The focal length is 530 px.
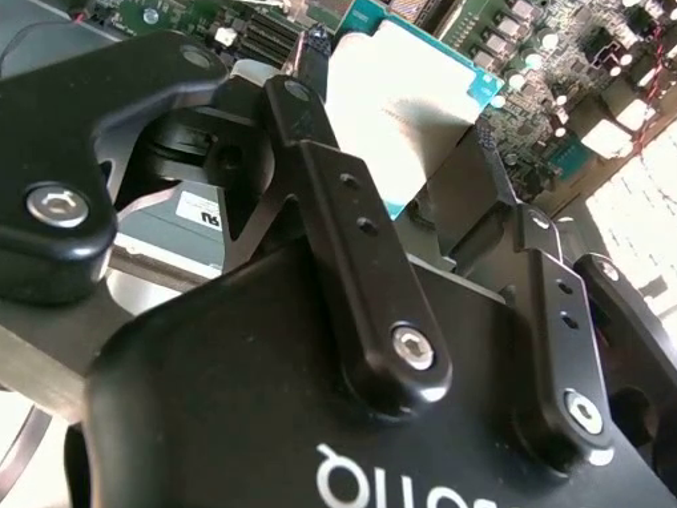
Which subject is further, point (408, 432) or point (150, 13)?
point (150, 13)

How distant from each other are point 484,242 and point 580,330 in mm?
41

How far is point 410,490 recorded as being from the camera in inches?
2.19

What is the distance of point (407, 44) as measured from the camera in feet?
0.458

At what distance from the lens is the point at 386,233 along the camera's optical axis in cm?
7.7

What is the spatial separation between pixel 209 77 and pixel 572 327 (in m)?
0.074

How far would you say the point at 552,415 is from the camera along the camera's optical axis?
0.220 feet

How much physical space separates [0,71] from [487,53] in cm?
23.5

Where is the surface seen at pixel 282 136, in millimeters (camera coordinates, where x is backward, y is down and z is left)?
(-90, -20, 10)

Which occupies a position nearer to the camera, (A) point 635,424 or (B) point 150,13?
(A) point 635,424

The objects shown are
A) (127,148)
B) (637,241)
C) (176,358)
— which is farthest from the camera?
(637,241)

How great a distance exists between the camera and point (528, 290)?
9.1cm

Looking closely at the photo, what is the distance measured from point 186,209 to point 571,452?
200mm

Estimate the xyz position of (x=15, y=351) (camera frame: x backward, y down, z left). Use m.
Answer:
(-0.060, 0.011, 0.037)

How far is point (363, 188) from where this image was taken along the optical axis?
83mm

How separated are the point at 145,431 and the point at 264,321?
0.063ft

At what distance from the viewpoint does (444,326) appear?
0.256 feet

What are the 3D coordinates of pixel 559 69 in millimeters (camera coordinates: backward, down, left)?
(-296, -103, -123)

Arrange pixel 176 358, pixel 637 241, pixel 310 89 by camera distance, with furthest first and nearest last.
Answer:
pixel 637 241, pixel 310 89, pixel 176 358

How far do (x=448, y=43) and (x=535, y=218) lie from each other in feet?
0.670

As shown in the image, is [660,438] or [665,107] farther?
[665,107]

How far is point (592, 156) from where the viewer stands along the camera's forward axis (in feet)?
1.049

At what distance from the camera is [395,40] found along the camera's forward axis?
0.138m
